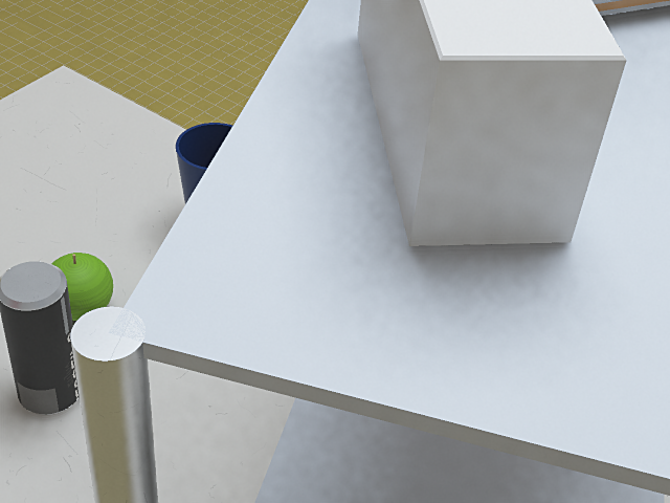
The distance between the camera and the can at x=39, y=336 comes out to 80 centimeters.
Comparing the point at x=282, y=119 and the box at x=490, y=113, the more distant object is the point at x=282, y=119.
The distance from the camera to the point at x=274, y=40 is 252 centimeters.
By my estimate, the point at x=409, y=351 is 26 centimeters from the camera.
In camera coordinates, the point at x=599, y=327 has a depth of 27 centimeters.
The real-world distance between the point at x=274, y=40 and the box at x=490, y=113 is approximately 232 centimeters.
